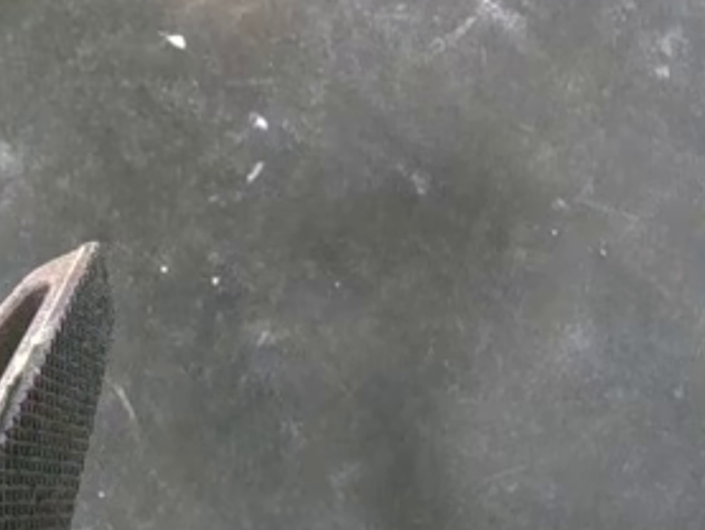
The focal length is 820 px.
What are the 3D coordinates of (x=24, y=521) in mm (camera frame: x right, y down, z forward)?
(-35, 28, 87)

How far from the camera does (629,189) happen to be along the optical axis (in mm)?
250

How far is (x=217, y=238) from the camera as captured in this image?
0.775 ft

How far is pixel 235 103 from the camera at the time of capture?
0.248 meters

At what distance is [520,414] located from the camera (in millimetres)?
230

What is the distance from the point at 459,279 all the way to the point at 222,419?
3.07 inches

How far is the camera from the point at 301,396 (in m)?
0.227

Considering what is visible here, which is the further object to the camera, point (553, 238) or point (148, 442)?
point (553, 238)

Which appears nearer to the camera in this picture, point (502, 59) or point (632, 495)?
point (632, 495)

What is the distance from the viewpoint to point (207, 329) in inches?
9.03

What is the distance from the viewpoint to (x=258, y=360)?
9.00 inches

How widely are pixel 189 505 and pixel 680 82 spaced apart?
196mm

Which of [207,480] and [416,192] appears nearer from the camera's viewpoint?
[207,480]

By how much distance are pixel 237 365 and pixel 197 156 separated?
63 millimetres

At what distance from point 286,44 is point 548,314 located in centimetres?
11.4

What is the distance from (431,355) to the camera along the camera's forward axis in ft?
0.763

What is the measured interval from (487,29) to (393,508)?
149mm

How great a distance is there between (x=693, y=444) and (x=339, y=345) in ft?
0.341

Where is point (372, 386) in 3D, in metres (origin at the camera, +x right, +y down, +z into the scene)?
(0.006, 0.034, 0.229)

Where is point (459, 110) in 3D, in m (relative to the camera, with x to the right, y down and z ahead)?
(0.033, -0.047, 0.253)

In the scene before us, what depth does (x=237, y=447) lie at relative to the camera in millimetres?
222
